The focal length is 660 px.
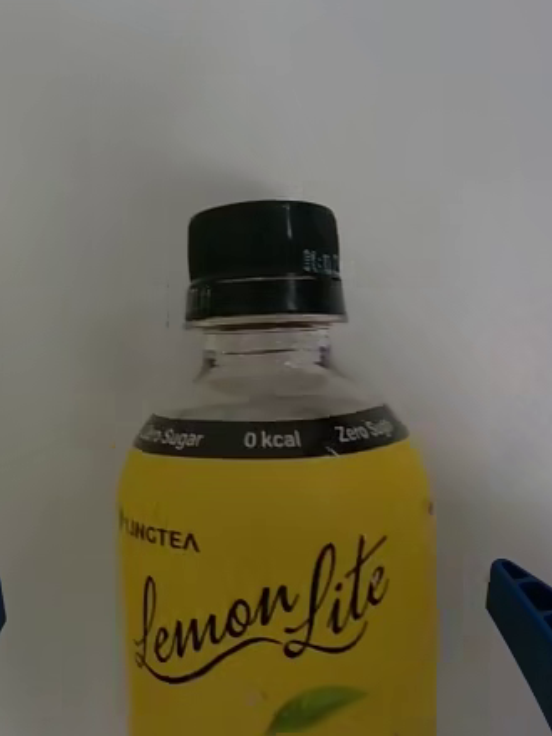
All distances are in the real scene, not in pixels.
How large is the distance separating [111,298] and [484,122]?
0.102 meters

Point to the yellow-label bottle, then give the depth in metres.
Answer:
(275, 646), 0.105 metres

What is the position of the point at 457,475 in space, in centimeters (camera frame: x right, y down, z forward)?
(4.5, 2.7, 16.5)

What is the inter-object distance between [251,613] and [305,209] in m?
0.072

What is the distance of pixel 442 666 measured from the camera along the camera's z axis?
0.548ft

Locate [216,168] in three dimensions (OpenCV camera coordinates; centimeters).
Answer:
(-1.5, -5.1, 16.9)

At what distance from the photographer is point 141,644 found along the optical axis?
11.6cm

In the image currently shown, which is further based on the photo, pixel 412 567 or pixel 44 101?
pixel 44 101

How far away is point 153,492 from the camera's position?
0.112 metres

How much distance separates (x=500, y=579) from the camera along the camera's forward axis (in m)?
0.142

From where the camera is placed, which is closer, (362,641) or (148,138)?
(362,641)

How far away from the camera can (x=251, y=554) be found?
0.345ft

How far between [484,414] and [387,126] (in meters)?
0.074

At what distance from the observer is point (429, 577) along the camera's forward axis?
0.124 metres

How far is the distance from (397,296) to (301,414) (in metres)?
0.063

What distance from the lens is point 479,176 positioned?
0.162 meters

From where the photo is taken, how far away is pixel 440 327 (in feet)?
0.538
